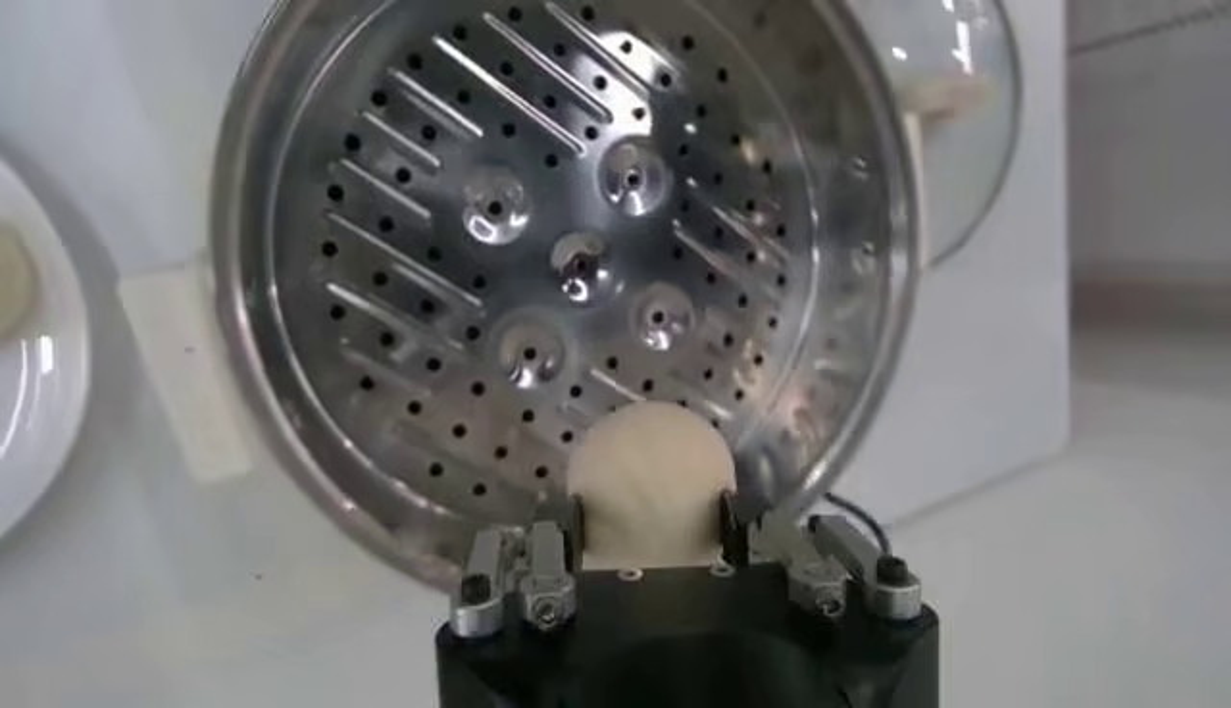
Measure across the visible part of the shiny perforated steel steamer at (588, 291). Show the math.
Real size ≈ 28.4 cm
Endpoints: (218, 291), (910, 291)
Apparent size = 910 − 218 = 692 px
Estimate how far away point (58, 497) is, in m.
0.384
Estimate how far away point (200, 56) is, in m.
0.377
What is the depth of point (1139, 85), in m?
0.732
